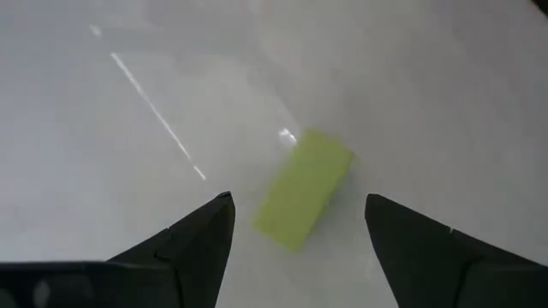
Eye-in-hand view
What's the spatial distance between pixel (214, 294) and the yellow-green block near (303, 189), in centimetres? approx. 7.5 centimeters
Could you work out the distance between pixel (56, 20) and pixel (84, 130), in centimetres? approx. 8.4 centimeters
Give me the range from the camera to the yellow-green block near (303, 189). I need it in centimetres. approx. 14.6 centimeters
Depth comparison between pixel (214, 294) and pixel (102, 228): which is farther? pixel (102, 228)
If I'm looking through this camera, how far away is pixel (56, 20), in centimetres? approx. 19.5 centimeters
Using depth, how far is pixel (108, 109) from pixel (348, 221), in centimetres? approx. 17.6 centimeters
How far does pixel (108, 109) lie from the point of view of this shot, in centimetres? approx. 18.7 centimeters
